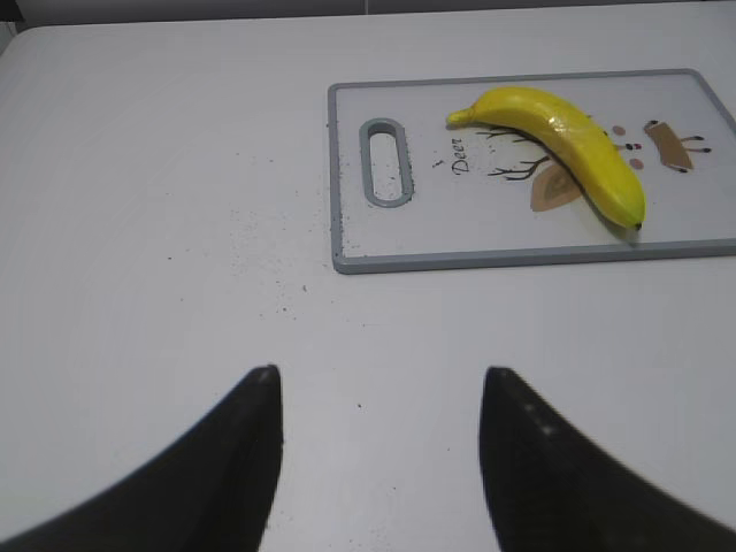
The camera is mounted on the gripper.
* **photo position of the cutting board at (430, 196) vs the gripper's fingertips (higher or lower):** higher
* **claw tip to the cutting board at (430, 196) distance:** 349mm
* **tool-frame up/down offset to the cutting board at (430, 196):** down by 38mm
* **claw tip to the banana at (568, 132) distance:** 387mm
